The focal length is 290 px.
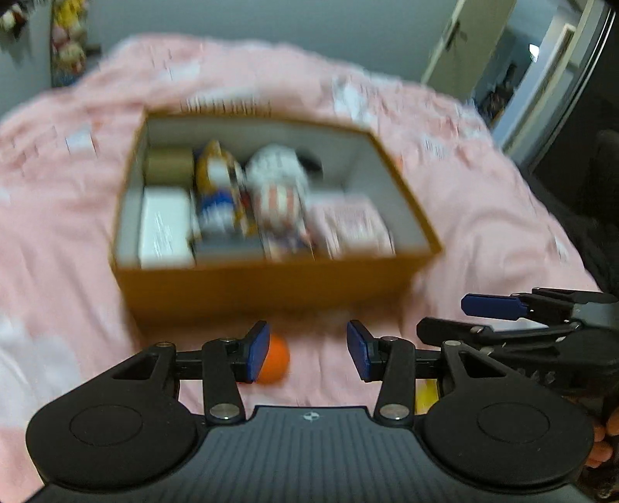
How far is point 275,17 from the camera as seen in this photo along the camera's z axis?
1415 mm

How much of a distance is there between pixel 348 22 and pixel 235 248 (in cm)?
206.4

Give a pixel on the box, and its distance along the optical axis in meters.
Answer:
(271, 286), 0.233 meters

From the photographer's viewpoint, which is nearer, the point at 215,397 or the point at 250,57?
the point at 215,397

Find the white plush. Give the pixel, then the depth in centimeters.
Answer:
(279, 174), 32.8 centimeters

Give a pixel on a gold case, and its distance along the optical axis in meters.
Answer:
(168, 166), 0.293 meters

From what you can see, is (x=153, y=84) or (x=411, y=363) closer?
(x=411, y=363)

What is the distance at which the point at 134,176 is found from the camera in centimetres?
24.4

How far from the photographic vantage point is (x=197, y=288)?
0.204 metres

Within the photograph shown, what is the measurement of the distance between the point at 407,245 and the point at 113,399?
1.046 ft

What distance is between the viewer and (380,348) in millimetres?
106

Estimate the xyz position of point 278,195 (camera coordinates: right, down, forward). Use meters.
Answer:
(-0.036, -0.071, 0.321)

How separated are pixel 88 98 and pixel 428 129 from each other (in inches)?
35.30

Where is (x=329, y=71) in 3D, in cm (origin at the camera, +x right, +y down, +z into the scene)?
(4.6, -45.9, 60.2)

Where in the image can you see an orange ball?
(275,360)

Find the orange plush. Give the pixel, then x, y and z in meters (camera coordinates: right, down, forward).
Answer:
(217, 174), at (-0.104, -0.093, 0.300)

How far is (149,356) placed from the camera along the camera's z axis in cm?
8.1

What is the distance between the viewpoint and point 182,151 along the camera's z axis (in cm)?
30.9

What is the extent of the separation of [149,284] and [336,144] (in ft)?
1.024

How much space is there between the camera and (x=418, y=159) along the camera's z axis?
0.503m

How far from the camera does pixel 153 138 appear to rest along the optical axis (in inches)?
11.50
